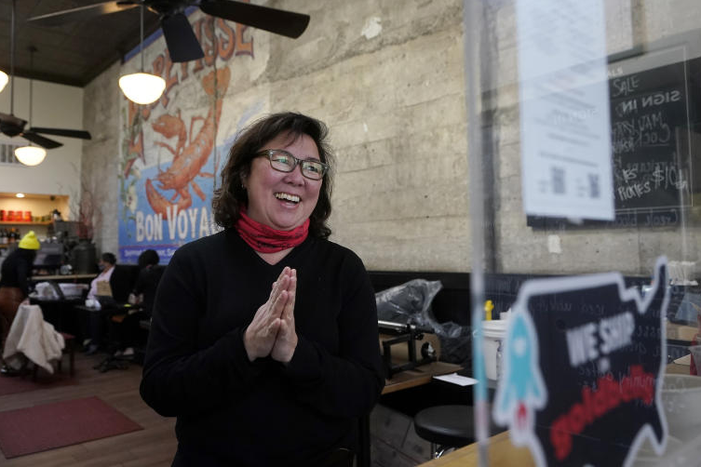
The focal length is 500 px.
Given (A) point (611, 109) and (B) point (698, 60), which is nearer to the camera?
(A) point (611, 109)

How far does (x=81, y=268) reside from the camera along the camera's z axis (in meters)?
8.15

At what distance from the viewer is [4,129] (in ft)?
18.1

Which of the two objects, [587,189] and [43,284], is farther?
[43,284]

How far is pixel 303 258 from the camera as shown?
129cm

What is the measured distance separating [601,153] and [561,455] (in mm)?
267

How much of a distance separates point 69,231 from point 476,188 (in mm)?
9968

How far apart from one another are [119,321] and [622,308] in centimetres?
614

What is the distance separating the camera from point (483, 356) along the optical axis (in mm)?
386

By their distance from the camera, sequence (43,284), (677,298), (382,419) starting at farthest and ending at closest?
(43,284) > (382,419) > (677,298)

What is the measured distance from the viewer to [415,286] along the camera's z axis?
11.6 ft

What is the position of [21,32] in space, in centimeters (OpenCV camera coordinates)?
(-500, -307, 719)

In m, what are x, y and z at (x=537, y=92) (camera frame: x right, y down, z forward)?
(0.16, -0.12, 0.43)

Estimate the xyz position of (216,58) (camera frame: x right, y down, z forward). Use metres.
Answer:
(-1.61, -2.10, 5.82)

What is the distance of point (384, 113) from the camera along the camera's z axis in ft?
13.2

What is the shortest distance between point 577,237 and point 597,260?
0.09 ft

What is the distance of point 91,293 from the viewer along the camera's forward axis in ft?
20.0

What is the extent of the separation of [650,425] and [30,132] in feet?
22.4

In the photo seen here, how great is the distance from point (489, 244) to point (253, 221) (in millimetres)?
931

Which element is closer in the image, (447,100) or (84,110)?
(447,100)

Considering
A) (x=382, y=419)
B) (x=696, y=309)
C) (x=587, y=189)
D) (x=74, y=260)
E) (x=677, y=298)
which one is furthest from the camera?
(x=74, y=260)

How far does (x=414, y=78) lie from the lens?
150 inches

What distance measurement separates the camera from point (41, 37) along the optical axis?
7.46 metres
